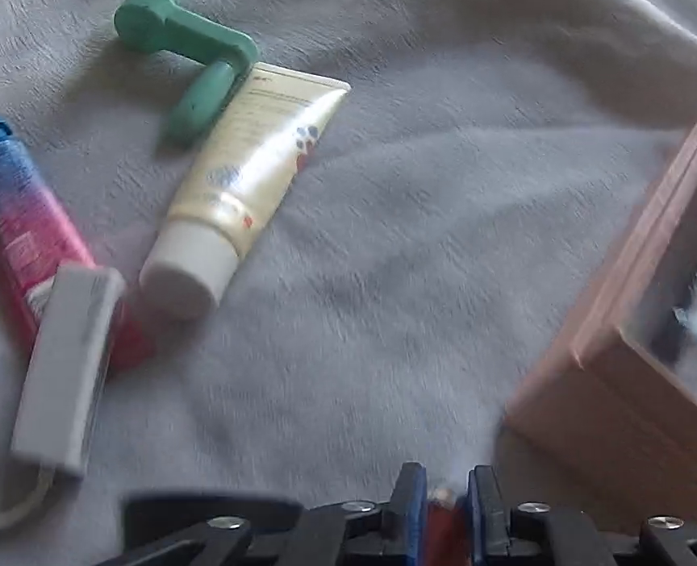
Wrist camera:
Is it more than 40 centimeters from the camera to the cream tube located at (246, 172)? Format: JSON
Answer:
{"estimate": false}
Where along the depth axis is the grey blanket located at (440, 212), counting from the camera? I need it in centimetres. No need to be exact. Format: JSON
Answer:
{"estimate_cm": 24}
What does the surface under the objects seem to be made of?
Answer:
Soft fabric.
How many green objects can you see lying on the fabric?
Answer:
Just one.
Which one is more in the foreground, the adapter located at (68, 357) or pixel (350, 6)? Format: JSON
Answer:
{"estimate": "adapter located at (68, 357)"}
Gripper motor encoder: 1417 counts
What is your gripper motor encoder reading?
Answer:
My gripper motor encoder reads 1417 counts.
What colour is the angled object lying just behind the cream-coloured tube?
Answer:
It is green.
